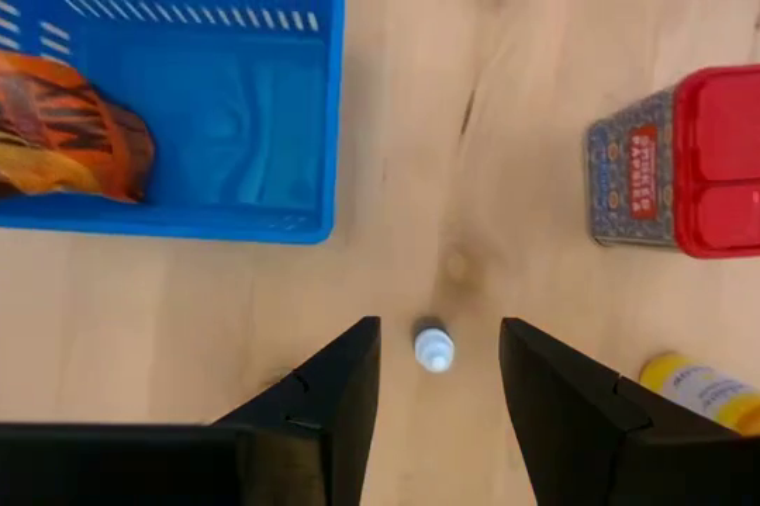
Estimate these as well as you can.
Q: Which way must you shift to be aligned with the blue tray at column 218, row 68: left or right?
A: Looks like left.
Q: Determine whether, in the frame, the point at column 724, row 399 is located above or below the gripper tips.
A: The point at column 724, row 399 appears below the gripper tips in the frame.
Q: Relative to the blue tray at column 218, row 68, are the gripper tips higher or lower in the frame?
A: In the frame, the gripper tips appear lower than the blue tray at column 218, row 68.
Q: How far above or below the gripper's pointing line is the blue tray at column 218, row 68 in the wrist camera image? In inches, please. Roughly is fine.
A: Offset is 3 inches up.
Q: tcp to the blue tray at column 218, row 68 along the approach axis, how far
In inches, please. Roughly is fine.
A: That'd be 6 inches.
